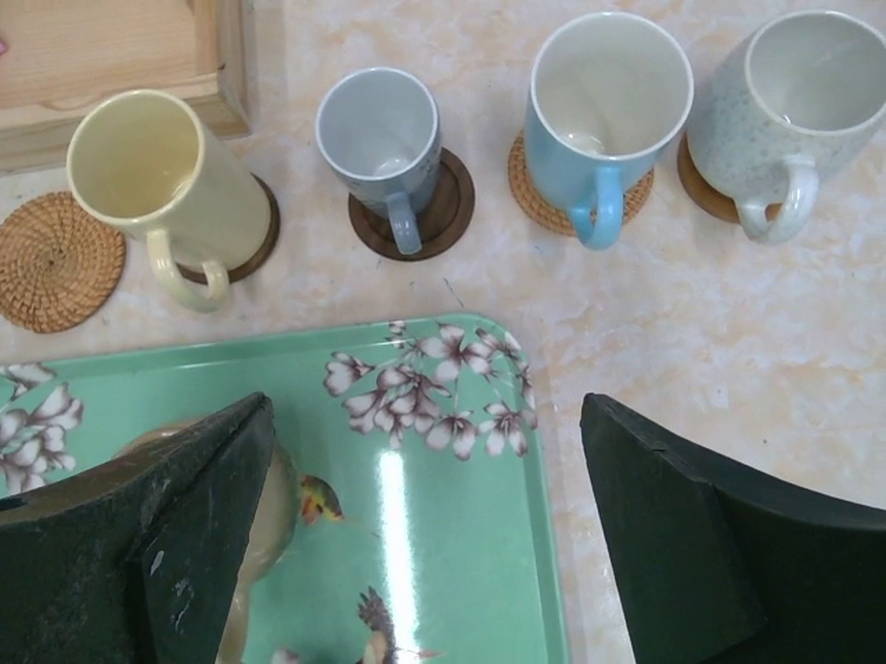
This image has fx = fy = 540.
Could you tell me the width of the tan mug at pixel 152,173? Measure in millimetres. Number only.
73
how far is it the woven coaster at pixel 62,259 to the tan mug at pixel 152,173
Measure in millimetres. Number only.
110
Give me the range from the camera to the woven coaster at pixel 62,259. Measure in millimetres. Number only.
395
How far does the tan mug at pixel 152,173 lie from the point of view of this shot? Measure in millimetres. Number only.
354
